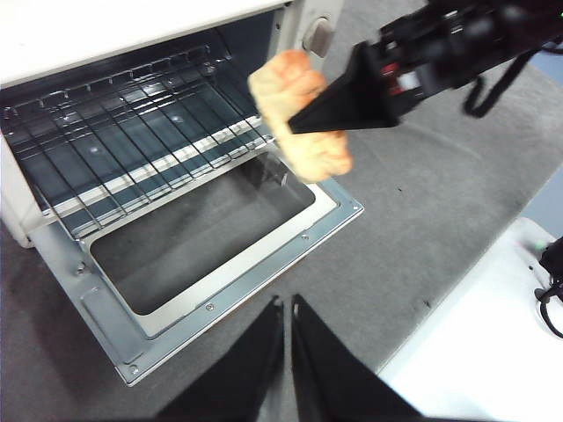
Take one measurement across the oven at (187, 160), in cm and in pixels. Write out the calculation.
Real size: about 23.3 cm
Opposite edges: (145, 27), (234, 308)
Size in the image = sqrt((234 - 145)^2 + (308 - 27)^2) = 295 px
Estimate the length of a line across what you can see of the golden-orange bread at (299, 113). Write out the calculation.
Real size: about 10.6 cm
Opposite edges: (275, 56), (327, 177)
Size in the image = sqrt((327 - 275)^2 + (177 - 56)^2) = 132 px
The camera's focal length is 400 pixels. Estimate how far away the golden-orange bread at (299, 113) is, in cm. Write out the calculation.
Distance = focal length * real size / size in the image = 400 * 10.6 / 132 = 32.1 cm
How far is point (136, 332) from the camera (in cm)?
32.3
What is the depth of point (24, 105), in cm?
40.9
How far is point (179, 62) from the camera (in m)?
0.496
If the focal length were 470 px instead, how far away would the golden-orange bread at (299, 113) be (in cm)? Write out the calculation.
Distance = focal length * real size / size in the image = 470 * 10.6 / 132 = 37.7 cm
